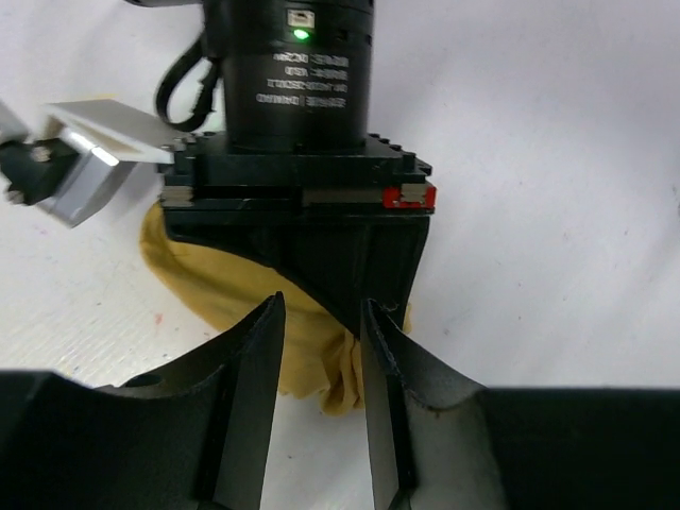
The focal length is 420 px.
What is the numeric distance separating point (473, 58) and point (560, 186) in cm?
10.5

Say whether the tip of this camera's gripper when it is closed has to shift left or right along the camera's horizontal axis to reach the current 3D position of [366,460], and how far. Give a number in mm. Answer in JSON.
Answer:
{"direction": "right", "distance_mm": 19}

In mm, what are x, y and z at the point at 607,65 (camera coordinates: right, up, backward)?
(195, 139, -298)

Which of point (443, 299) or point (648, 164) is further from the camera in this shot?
point (648, 164)

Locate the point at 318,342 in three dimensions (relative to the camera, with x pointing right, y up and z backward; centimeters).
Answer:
(-1.0, -4.2, -20.5)

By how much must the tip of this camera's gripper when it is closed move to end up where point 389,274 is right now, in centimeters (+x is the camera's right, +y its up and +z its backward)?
(2.8, 1.0, -3.1)

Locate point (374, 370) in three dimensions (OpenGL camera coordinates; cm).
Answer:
(0.8, -2.6, -9.7)

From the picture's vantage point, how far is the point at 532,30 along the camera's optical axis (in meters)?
0.298

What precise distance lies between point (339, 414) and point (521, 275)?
131 mm

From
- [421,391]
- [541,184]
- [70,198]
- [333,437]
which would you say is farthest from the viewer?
[541,184]

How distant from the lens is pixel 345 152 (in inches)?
5.76

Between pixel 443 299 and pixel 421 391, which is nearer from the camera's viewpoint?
pixel 421 391

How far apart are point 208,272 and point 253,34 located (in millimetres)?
115

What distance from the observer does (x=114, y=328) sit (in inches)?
8.05

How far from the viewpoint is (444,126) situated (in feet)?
0.866

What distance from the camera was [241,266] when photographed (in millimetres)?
214

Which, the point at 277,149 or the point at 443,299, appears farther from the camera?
the point at 443,299

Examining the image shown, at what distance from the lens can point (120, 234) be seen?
21.8 centimetres

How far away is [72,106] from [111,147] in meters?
0.026

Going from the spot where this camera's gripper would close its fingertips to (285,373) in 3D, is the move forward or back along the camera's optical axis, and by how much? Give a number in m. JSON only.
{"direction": "forward", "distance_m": 0.052}

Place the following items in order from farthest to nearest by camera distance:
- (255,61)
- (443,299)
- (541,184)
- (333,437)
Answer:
(541,184)
(443,299)
(333,437)
(255,61)

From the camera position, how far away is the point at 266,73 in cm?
13.6

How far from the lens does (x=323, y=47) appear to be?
13.4 cm

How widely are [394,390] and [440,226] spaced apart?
0.183 metres

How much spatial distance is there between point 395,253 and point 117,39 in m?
0.218

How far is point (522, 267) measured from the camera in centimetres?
24.4

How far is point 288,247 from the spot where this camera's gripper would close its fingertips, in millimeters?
32
